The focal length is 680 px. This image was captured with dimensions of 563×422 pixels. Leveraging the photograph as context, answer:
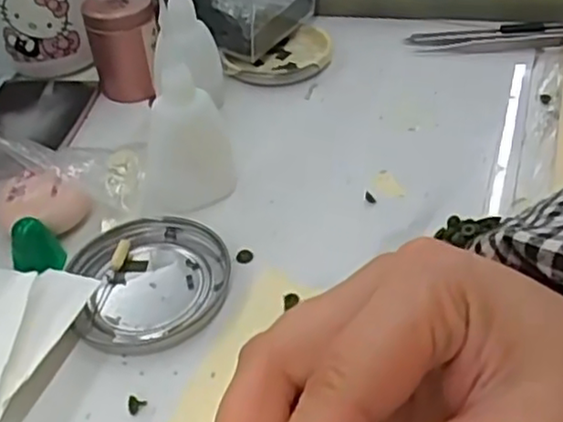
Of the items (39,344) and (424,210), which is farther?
(424,210)

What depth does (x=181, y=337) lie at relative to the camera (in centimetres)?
31.9

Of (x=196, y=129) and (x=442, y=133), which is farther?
(x=442, y=133)

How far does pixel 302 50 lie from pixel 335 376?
1.251ft

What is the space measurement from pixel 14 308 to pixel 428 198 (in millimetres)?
216

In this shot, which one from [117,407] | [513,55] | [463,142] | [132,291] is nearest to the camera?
[117,407]

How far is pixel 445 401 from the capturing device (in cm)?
17.3

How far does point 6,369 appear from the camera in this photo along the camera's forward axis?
0.941 ft

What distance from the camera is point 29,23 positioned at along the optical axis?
0.46 m

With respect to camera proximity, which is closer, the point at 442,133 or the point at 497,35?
the point at 442,133

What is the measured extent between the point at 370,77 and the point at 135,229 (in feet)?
0.65

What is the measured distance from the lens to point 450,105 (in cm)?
44.5

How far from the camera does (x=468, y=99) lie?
44.9 cm

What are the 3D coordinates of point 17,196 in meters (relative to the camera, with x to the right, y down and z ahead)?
(-0.137, -0.008, 0.366)

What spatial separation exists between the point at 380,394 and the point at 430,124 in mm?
300

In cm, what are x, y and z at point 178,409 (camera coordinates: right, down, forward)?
(-4.2, 8.1, 29.3)

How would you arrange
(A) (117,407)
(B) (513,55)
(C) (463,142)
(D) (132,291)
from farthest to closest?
(B) (513,55)
(C) (463,142)
(D) (132,291)
(A) (117,407)

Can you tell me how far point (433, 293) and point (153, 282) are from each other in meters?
0.20

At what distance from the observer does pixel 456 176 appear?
390 millimetres

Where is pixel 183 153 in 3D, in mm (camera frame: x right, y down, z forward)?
(-51, -30, 358)

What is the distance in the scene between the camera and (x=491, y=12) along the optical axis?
0.52 meters

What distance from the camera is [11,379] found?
0.931 feet

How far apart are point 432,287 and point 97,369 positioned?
0.19 meters
